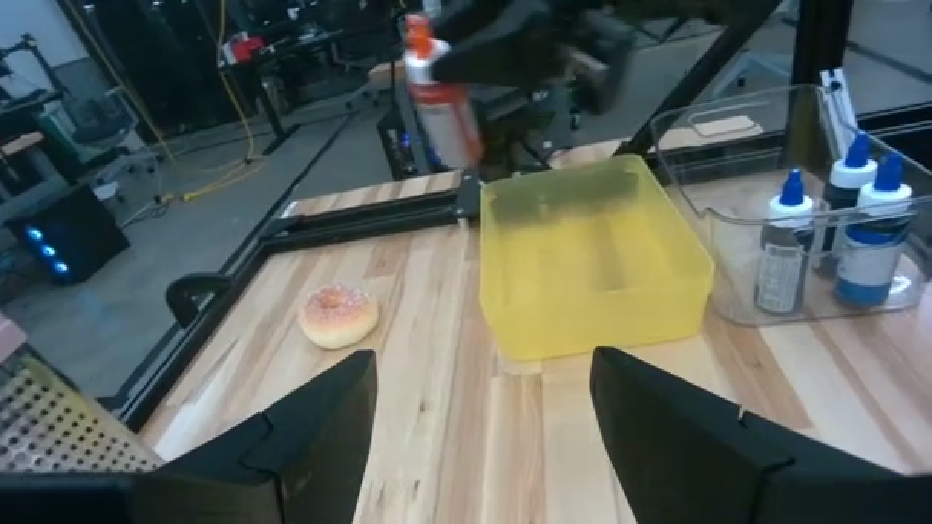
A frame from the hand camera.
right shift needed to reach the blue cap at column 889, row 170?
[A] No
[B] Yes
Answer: [B] Yes
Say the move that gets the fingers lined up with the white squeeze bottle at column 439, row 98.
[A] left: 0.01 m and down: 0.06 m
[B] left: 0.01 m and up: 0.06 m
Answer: [B] left: 0.01 m and up: 0.06 m
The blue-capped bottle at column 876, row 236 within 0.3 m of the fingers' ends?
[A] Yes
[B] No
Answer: [B] No
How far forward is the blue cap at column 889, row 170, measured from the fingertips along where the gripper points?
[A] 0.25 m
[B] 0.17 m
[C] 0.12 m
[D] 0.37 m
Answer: [A] 0.25 m
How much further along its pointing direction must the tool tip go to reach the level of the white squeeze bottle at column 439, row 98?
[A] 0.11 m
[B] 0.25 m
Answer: [B] 0.25 m
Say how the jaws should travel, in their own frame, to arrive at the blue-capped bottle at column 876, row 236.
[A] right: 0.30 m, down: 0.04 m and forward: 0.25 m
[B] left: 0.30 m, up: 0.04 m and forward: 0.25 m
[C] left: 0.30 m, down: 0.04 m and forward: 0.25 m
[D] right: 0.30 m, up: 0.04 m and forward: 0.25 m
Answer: [A] right: 0.30 m, down: 0.04 m and forward: 0.25 m
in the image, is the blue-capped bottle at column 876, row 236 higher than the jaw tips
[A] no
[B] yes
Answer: [B] yes
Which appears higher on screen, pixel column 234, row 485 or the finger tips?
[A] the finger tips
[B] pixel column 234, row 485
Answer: [A] the finger tips
